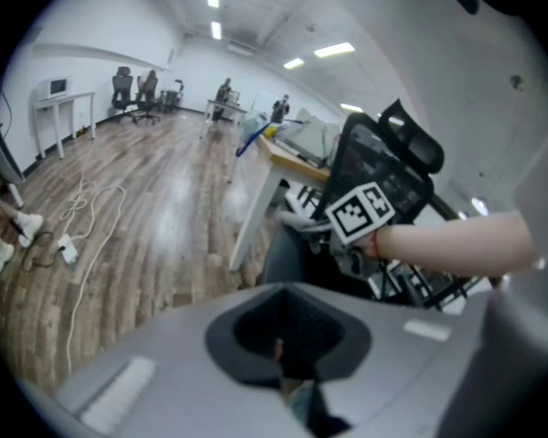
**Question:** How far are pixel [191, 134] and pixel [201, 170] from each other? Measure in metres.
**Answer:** The distance is about 1.593 metres.

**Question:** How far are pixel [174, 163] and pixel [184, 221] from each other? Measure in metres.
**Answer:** The distance is about 1.004 metres.

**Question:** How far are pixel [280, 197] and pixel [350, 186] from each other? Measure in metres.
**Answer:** The distance is about 1.137 metres.

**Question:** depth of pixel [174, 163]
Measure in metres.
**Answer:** That's 1.409 metres.

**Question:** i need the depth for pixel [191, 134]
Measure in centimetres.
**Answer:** Somewhere near 231.3 centimetres.

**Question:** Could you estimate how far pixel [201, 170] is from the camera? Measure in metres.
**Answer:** Somewhere near 1.520 metres.

